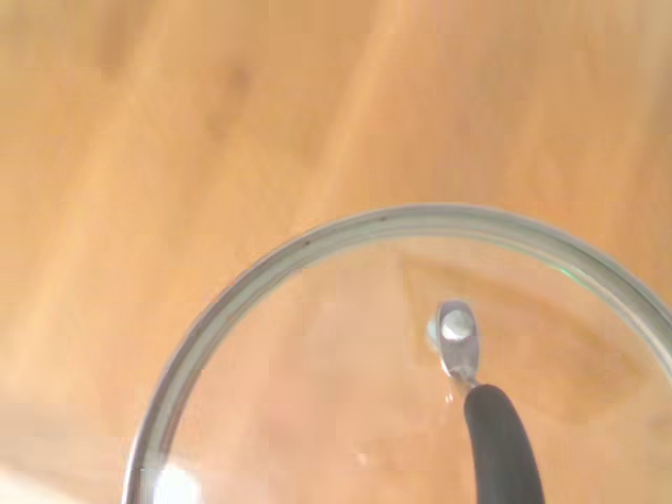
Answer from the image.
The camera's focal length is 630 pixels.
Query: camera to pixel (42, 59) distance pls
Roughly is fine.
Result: about 12 inches
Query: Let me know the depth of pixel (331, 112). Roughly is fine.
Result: about 13 inches
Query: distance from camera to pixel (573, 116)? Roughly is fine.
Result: about 13 inches
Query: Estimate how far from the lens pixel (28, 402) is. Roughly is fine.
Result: about 12 inches
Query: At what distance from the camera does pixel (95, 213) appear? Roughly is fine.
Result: about 12 inches
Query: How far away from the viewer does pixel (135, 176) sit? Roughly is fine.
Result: about 13 inches
